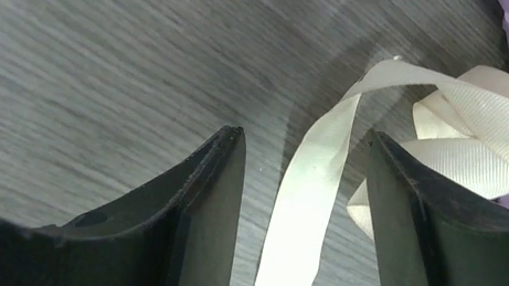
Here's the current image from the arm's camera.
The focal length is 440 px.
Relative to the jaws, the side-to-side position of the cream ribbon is 0.060 metres right.
